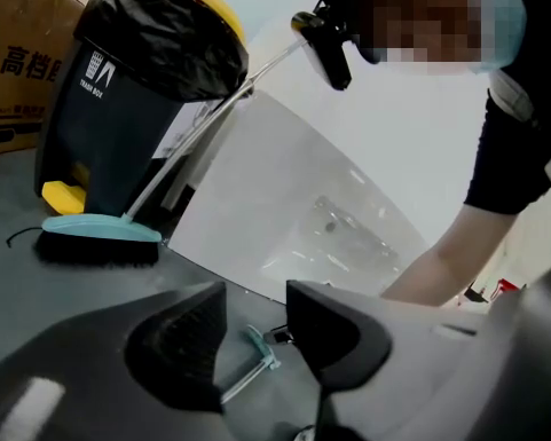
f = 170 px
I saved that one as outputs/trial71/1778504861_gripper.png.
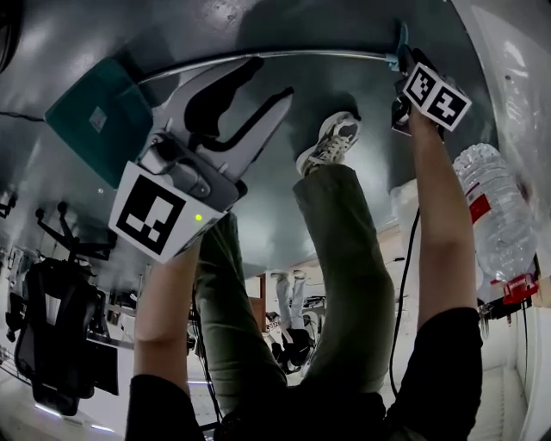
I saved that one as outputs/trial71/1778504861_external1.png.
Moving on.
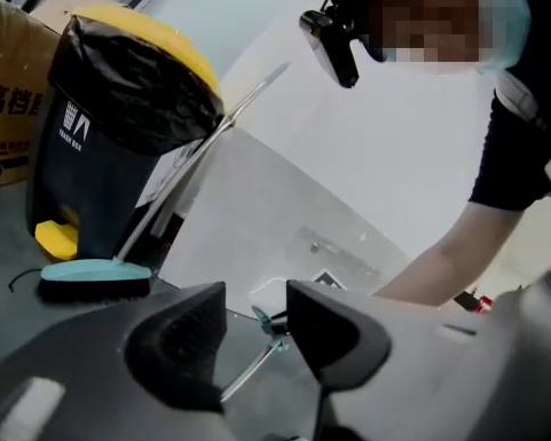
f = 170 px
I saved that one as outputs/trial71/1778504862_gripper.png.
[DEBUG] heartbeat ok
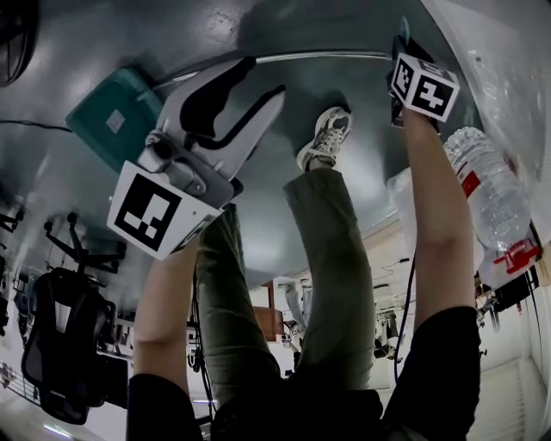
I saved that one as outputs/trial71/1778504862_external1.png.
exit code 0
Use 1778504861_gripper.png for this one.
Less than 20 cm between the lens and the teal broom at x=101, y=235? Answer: No.
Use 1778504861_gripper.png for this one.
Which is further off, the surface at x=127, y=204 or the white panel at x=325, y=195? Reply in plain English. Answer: The more distant is the white panel at x=325, y=195.
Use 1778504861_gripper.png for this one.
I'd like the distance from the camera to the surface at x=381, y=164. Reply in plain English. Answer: Close to 66.2 cm.
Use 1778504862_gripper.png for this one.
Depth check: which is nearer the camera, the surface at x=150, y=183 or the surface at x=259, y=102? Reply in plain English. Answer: The surface at x=150, y=183 is the nearer one.
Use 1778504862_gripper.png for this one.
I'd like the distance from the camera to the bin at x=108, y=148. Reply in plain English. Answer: About 18.0 cm.
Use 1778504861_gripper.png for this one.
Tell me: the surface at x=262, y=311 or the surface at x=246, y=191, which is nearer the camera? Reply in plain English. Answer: Looks like the surface at x=246, y=191.
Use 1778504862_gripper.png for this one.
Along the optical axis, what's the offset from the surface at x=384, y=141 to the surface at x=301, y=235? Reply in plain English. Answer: Depth difference is -17.9 cm.
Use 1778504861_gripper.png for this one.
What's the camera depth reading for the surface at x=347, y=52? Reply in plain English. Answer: 44.8 cm, roughly.
